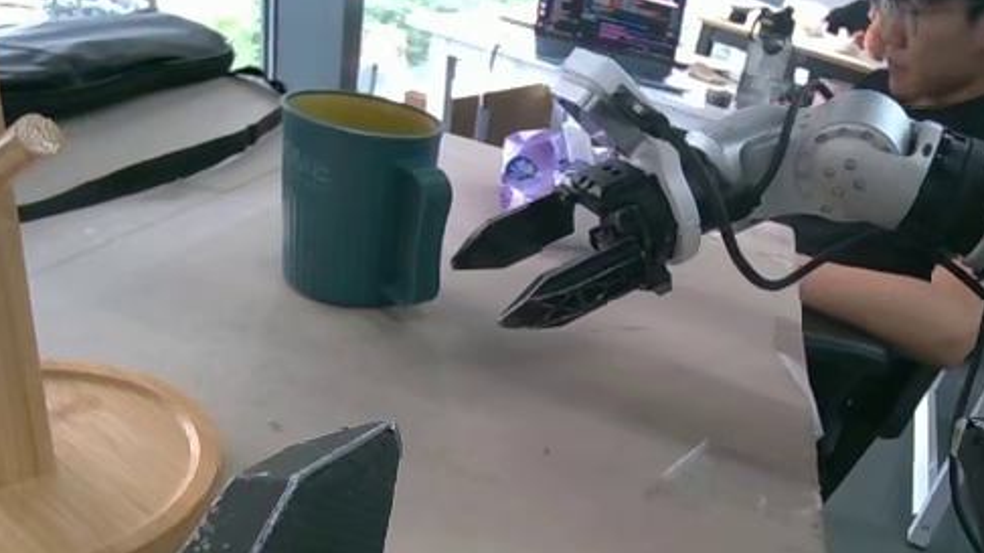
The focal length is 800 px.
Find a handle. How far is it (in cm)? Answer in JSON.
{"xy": [416, 280], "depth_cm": 41.1}
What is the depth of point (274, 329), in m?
0.38
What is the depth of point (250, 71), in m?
0.71
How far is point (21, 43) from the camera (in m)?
0.53
